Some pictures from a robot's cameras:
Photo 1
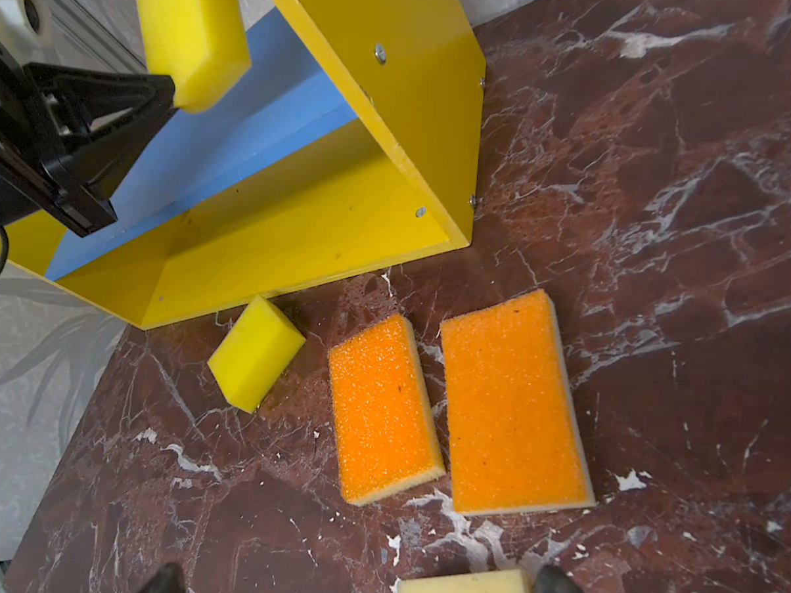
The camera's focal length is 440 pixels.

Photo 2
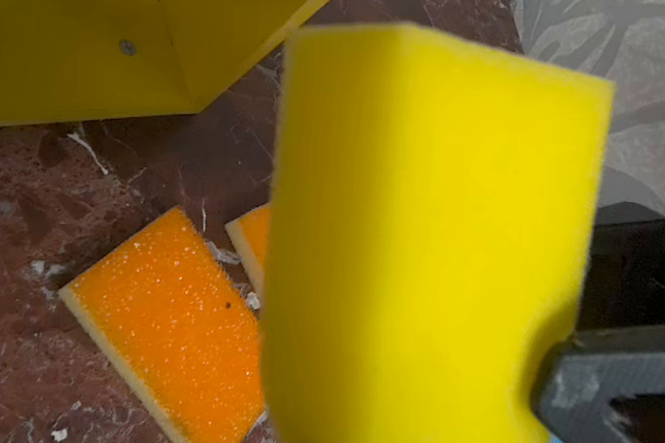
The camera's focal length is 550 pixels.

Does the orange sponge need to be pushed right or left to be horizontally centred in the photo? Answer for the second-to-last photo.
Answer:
left
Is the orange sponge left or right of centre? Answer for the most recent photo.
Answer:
left
